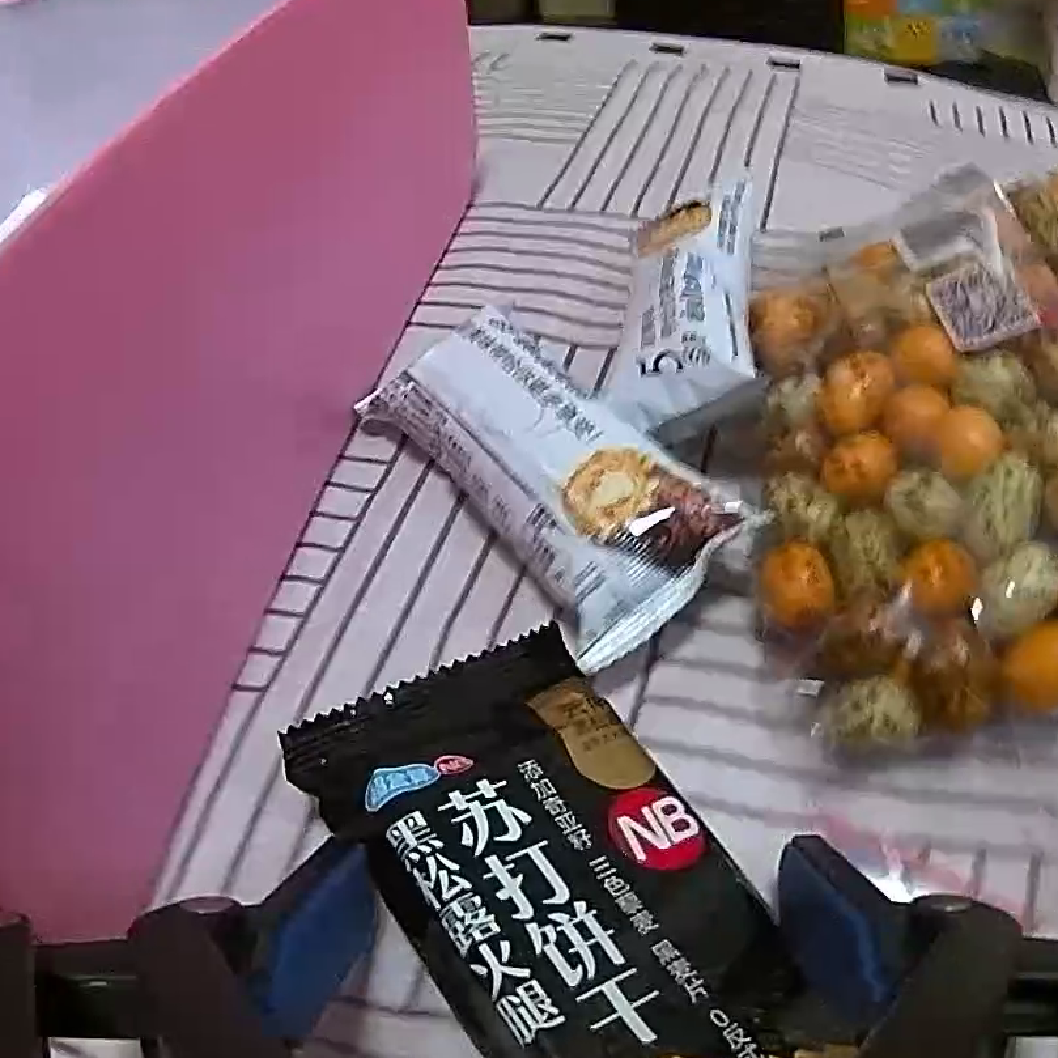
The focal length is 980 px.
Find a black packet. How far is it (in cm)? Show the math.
Pixel: (580, 918)
Edges: (447, 1000), (702, 823)
Apparent size = √((702 − 447)² + (1000 − 823)²) = 310 px
True size ≈ 4.7 cm
Depth = focal length × true size / apparent size = 980 × 4.7 / 310 = 14.9 cm
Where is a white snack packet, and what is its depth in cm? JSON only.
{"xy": [602, 517], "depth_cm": 19.1}
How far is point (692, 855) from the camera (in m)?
0.145
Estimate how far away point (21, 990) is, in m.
0.075
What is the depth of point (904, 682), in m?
0.171
